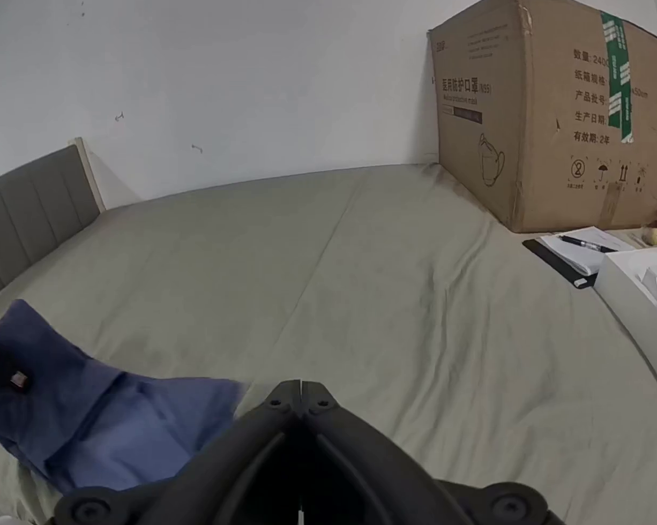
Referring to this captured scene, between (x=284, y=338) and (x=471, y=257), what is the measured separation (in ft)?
1.137

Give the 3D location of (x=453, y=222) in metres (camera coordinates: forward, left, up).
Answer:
(0.627, -0.273, 0.085)

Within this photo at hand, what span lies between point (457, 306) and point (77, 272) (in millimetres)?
875

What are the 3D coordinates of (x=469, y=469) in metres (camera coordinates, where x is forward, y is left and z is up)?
(0.215, -0.131, -0.184)

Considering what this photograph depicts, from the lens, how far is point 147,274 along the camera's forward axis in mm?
570

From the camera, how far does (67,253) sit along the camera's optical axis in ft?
2.536

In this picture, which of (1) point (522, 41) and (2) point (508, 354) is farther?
(1) point (522, 41)

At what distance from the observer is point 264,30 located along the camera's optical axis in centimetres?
85.2

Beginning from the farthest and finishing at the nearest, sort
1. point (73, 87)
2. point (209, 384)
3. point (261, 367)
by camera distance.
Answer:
point (73, 87), point (261, 367), point (209, 384)

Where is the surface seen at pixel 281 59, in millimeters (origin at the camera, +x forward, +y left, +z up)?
(912, 152, 716)

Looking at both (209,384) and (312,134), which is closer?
(209,384)

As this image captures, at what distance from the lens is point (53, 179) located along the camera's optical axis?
33.97 inches

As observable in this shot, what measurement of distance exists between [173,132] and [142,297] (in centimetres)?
84.4

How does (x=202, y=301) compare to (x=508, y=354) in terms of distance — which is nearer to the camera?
(x=508, y=354)

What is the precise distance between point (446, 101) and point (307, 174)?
551 millimetres

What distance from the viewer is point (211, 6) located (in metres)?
0.785

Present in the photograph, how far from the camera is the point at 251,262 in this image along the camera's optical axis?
22.15 inches

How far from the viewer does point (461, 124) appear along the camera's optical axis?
2.565 feet

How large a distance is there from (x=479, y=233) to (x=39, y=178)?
57.43 inches

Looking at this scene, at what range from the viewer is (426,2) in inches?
30.80

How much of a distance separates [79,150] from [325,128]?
111.7 cm

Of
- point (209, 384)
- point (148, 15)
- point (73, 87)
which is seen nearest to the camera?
point (209, 384)

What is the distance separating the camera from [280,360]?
0.353 m
